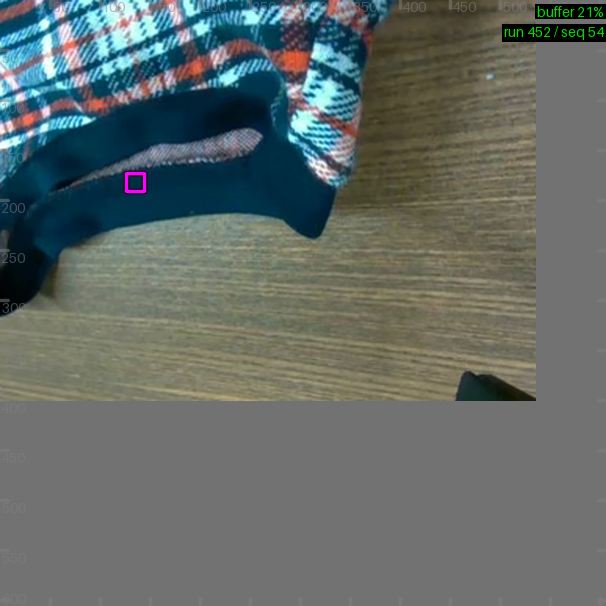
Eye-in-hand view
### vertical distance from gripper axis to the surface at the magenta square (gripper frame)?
Up by 0.2 in

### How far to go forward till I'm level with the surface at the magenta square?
3.8 in

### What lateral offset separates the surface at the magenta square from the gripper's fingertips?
Left by 1.2 in

